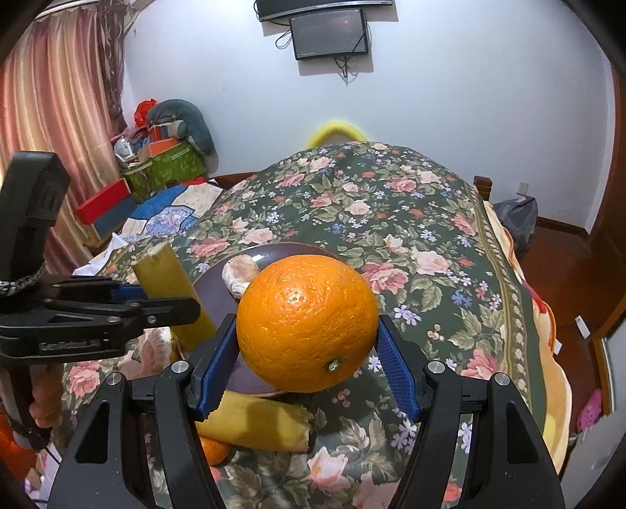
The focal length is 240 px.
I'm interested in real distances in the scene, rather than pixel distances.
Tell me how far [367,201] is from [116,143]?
76.21 inches

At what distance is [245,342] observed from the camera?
9.6 centimetres

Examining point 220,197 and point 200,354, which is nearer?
point 200,354

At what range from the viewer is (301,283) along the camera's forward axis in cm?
9.8

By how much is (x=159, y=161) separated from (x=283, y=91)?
0.87 meters

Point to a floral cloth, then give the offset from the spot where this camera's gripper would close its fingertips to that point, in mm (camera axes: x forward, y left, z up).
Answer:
(391, 219), offset (220, -130, 97)

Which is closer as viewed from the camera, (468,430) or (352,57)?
(468,430)

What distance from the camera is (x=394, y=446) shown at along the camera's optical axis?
0.413ft

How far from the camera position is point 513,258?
374 millimetres

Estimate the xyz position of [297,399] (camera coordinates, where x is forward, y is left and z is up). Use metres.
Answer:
(0.167, 0.007, -0.109)

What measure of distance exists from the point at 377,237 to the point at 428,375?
0.27m

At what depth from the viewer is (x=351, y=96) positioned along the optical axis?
110.3 cm

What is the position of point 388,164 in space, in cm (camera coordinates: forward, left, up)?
(50.4, -19.1, 21.9)

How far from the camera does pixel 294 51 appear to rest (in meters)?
0.94

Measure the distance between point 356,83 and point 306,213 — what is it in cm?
112.0

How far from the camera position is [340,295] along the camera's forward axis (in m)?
0.10

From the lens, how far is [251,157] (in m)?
1.52

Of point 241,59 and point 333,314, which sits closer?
point 333,314
